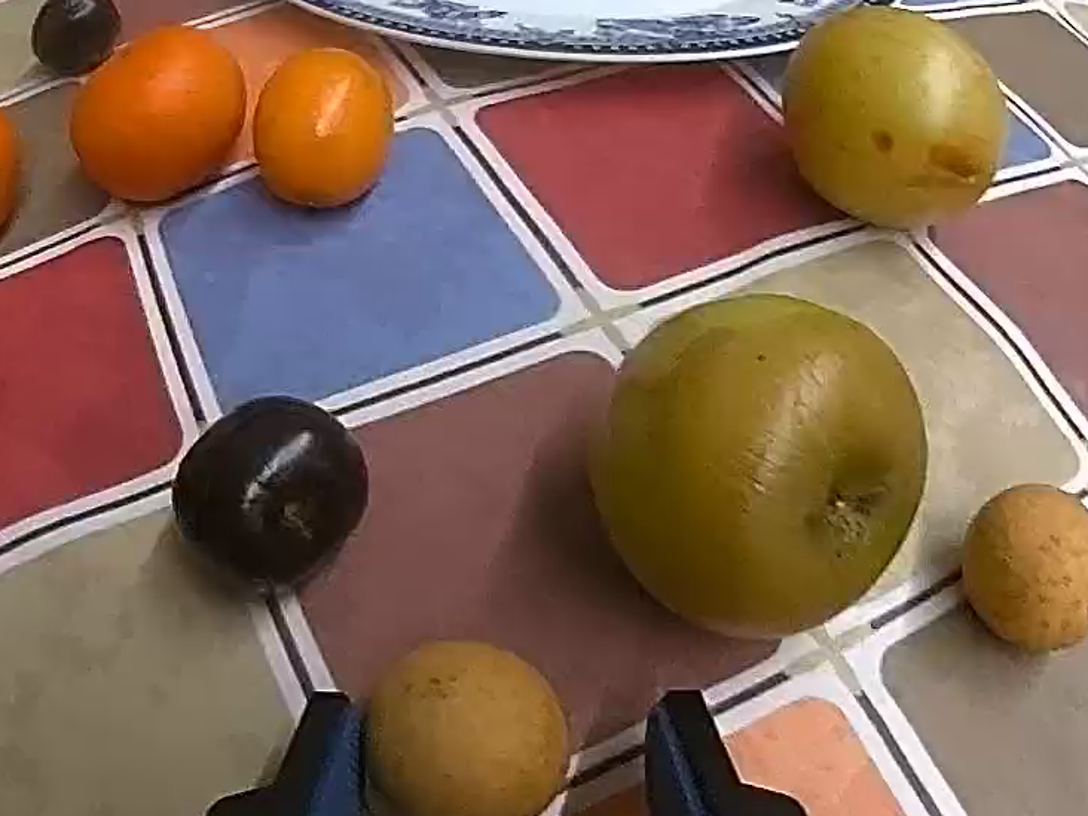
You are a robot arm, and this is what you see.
Q1. In Hebrew reading order, which of the small brown fruit seen at column 465, row 737 or the dark plum would be read first?
(a) the small brown fruit
(b) the dark plum
A1. a

Q2. Say the dark plum is blown leftward. Does it drift toward the edge or the middle of the image?
(a) the middle
(b) the edge
A2. b

